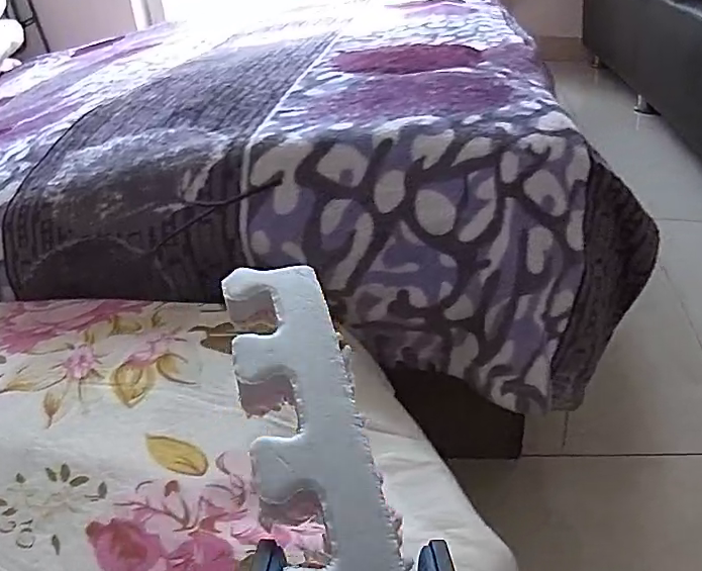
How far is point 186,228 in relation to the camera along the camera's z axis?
1.711ft

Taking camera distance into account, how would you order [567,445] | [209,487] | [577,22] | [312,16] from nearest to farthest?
[209,487] → [567,445] → [312,16] → [577,22]

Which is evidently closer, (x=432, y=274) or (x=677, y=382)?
(x=432, y=274)

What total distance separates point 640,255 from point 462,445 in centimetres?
27.9

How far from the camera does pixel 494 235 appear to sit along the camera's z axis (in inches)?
18.22

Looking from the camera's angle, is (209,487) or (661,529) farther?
(661,529)

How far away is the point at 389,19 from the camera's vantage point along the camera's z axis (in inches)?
41.35

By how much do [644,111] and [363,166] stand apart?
4.860 ft

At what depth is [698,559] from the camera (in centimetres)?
50.4

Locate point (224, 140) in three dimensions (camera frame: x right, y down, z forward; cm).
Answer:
(-11.2, -13.3, 54.5)

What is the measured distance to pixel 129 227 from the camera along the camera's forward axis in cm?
53.2

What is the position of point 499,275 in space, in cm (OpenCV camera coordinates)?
(11.0, -0.9, 45.7)

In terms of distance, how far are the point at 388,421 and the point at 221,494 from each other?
127mm

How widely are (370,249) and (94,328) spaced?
0.233m

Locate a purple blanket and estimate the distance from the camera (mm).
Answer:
(255,153), 523 mm

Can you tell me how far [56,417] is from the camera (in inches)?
15.15

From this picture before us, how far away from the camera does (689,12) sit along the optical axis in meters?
1.117

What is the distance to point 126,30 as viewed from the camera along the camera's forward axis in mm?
2461

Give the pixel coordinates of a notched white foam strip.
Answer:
(329,518)
